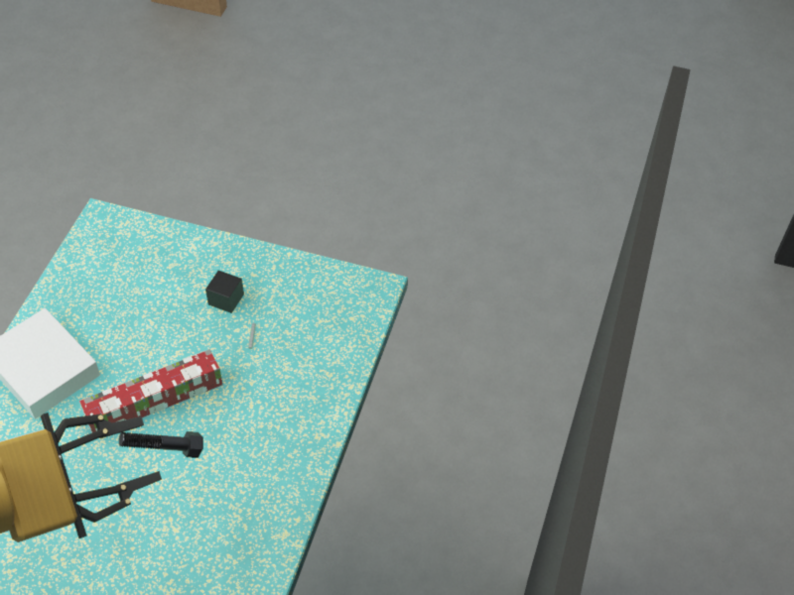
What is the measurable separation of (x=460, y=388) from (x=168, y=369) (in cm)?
125.8

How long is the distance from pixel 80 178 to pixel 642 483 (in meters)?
1.703

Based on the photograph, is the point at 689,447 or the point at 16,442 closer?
the point at 16,442

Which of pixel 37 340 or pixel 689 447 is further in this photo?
pixel 689 447

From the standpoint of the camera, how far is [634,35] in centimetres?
352.2

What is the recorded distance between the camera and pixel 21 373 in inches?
60.68

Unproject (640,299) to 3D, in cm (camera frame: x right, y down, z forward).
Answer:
(23.3, 0.2, 107.3)

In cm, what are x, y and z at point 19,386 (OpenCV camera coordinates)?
(-51.4, 12.1, 152.8)

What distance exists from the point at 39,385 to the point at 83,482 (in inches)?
6.03

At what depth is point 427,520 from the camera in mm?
2489

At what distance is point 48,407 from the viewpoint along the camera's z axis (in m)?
1.541

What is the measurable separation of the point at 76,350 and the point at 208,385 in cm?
19.1

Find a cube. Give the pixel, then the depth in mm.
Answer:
(224, 292), 1629 mm

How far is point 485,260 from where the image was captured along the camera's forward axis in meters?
2.949

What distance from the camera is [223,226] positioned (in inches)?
118.04

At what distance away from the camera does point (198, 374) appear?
5.041ft

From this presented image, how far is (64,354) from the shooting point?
1562 millimetres

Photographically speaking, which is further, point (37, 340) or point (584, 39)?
point (584, 39)
